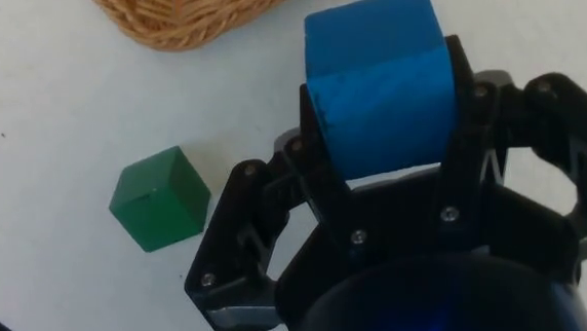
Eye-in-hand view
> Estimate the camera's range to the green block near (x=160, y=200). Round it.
44 centimetres
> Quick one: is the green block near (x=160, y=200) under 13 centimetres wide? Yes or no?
yes
